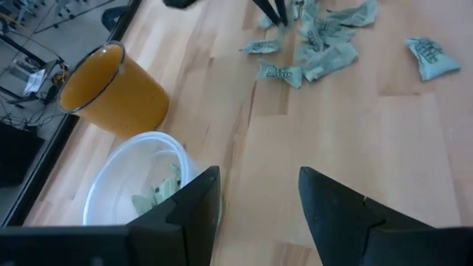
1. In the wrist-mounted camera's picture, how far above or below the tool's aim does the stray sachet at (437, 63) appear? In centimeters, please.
Around 4.3 cm up, I think.
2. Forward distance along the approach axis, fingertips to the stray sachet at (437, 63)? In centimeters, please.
12.1 cm forward.
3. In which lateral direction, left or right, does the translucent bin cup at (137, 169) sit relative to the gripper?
Left for the translucent bin cup at (137, 169).
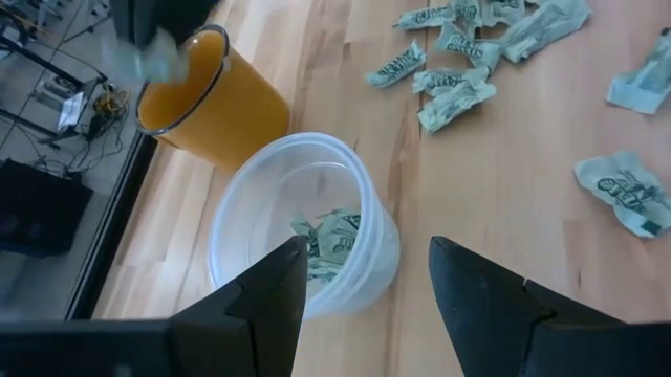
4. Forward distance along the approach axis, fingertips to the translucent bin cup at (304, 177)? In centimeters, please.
11.3 cm forward.
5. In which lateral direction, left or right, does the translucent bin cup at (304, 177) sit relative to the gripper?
Left for the translucent bin cup at (304, 177).
